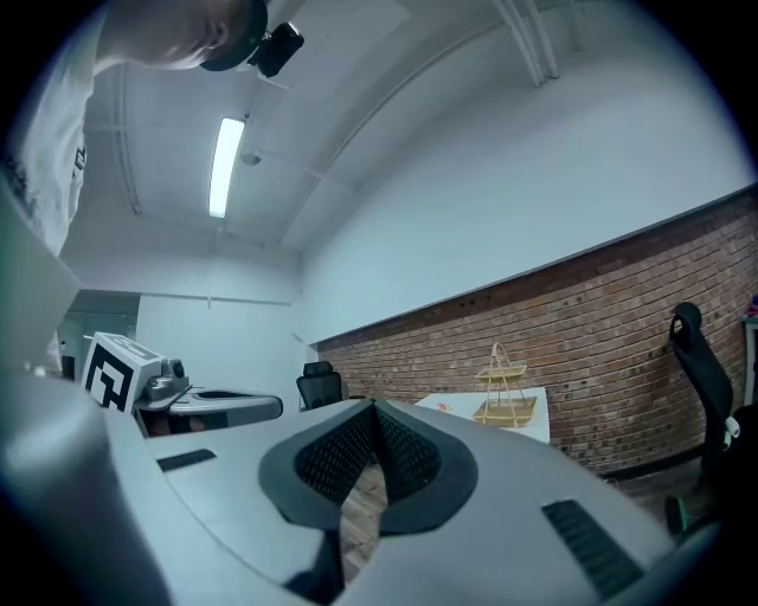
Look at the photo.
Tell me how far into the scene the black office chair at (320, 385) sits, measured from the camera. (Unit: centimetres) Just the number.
190.1
